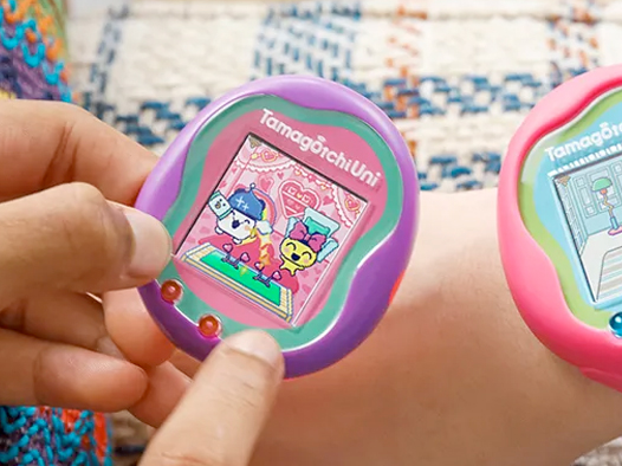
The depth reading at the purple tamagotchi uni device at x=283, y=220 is 39.0 cm.
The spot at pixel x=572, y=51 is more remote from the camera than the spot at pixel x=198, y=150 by 6.8 cm.
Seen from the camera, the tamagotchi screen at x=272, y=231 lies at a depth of 38.9 cm.
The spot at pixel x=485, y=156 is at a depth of 44.3 cm.
